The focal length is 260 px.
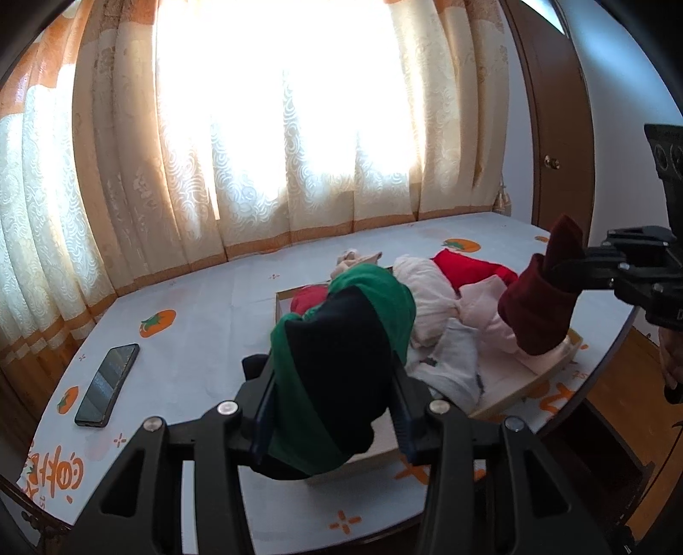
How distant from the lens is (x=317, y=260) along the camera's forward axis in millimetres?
469

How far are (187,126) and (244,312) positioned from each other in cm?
36.0

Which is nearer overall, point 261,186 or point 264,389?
point 264,389

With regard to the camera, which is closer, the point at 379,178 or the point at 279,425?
the point at 279,425

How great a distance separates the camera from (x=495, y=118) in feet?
1.597

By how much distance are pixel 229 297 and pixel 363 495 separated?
13.34 inches

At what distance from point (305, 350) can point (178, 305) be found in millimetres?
394

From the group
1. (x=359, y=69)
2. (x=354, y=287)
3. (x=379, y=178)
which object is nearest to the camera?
(x=354, y=287)

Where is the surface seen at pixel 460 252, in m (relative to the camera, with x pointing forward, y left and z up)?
(0.420, -0.226, 0.069)

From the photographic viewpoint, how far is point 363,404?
0.087m

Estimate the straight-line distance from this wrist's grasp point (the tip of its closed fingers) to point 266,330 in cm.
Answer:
18.8

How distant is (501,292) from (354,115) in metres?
0.426

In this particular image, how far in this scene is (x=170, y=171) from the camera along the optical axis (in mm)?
384

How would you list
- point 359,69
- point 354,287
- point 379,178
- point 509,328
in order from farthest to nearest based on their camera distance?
point 379,178 > point 359,69 > point 509,328 > point 354,287

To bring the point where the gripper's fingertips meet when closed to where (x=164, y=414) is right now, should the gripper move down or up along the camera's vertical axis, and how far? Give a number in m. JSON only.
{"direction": "down", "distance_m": 0.084}

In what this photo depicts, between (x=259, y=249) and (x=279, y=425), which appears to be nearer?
(x=279, y=425)

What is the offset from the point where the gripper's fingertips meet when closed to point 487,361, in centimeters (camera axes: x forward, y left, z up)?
(7.7, -14.4, -3.0)

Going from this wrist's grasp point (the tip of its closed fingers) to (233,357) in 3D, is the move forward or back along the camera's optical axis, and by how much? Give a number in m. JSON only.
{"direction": "forward", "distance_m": 0.132}

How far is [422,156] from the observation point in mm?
522

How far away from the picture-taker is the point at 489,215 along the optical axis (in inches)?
24.26

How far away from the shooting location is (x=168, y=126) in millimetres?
332

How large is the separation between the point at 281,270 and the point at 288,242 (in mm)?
127

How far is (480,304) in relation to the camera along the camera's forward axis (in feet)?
0.691

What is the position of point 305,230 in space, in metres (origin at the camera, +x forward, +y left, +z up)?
(0.547, 0.061, 0.132)

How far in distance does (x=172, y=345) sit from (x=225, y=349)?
8.8 cm

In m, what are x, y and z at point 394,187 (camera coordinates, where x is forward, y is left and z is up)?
(0.549, -0.138, 0.237)

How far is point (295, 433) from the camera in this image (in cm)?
8.4
